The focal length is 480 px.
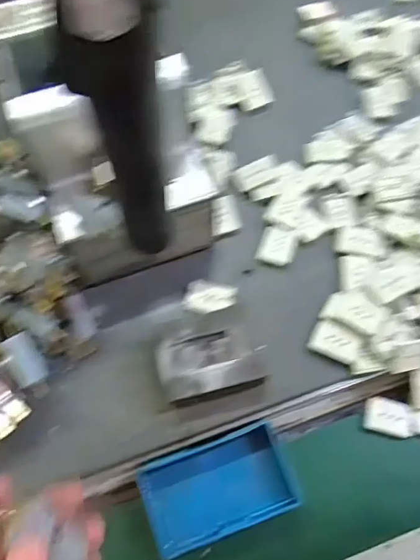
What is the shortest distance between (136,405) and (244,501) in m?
0.12

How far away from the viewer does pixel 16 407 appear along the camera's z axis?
355 millimetres

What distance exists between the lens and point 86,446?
15.12 inches

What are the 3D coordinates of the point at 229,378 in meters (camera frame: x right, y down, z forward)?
(0.015, 0.078, 0.374)

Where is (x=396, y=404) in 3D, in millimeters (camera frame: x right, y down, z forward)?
(163, 109, 415)

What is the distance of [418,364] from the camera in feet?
1.33

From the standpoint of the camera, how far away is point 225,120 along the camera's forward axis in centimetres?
50.2

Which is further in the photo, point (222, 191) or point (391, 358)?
point (222, 191)

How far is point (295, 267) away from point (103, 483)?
25.0 cm

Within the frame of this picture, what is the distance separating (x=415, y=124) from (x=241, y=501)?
399 mm

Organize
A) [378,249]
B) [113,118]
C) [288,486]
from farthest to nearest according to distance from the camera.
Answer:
[378,249] > [288,486] > [113,118]

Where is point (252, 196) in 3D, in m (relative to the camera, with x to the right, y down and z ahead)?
(0.041, -0.079, 0.469)

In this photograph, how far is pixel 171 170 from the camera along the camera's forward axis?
1.304 ft

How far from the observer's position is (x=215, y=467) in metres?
0.39

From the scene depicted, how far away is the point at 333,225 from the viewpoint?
0.45 meters

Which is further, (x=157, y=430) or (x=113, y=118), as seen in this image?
(x=157, y=430)

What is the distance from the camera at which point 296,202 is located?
457 millimetres

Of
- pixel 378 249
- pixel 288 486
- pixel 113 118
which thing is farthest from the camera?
pixel 378 249

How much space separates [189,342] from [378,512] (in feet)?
0.74

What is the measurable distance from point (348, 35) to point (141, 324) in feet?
1.28

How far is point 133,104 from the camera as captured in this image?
0.23 m

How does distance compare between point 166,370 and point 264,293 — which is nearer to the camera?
point 166,370

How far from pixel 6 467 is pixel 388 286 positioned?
0.34m
